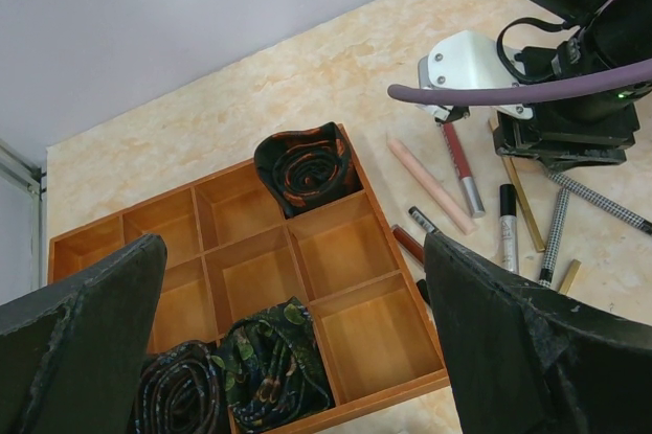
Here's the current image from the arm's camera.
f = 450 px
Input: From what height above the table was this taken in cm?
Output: 41.7 cm.
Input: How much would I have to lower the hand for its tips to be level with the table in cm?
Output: 28.5 cm.
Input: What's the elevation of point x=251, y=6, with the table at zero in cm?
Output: 6.4 cm.
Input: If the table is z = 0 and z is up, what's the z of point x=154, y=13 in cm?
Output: 11.2 cm.
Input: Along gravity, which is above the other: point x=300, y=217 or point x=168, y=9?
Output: Point x=168, y=9.
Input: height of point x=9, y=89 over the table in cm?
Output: 10.7 cm.
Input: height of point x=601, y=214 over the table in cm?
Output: 0.0 cm.
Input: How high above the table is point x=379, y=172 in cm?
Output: 0.0 cm.
